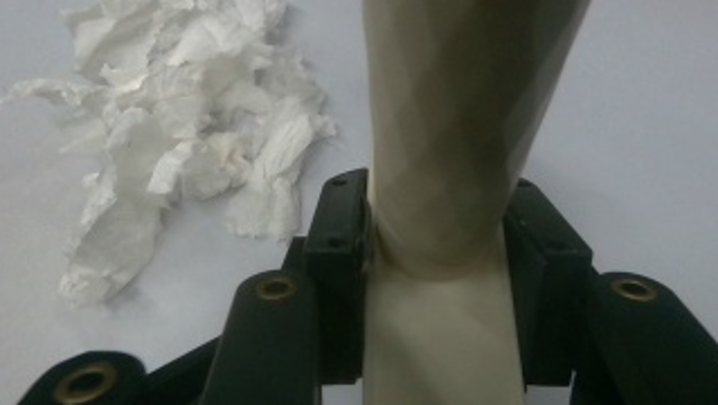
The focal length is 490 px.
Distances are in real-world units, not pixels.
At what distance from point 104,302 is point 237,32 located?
0.384 feet

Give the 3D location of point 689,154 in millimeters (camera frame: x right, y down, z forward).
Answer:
(146, -21, 208)

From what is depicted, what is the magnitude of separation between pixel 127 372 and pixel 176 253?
135mm

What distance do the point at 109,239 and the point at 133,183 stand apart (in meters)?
0.021

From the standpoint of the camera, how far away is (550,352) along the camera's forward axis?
80mm

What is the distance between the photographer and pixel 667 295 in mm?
69

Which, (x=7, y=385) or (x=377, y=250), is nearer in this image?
(x=377, y=250)

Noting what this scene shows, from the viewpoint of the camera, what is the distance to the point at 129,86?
0.188 m

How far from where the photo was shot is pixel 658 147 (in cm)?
21.0

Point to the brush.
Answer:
(458, 142)

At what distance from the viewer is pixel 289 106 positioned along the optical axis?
0.220m

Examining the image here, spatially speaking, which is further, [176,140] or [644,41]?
[644,41]

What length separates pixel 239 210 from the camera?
19.9cm

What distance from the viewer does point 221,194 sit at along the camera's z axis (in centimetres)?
20.3

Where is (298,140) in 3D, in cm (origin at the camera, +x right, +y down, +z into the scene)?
(-2.6, -2.6, 20.8)

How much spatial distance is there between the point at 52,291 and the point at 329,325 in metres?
0.149

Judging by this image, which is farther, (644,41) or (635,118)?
(644,41)

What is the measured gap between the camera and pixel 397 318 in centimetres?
8.2
